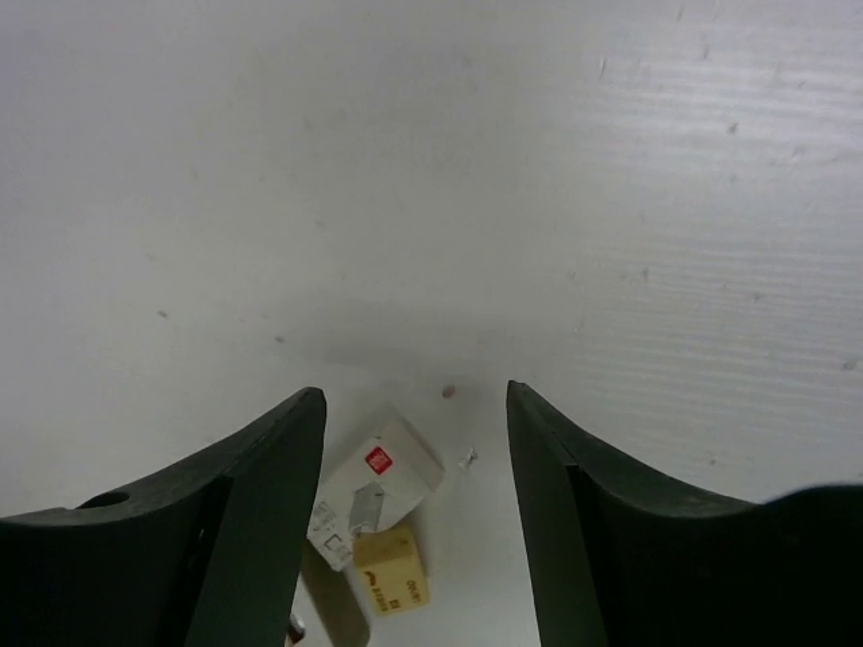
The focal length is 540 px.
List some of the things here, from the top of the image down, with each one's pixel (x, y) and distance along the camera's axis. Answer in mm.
- white box: [391, 458], 192 mm
- small yellow box: [389, 565], 188 mm

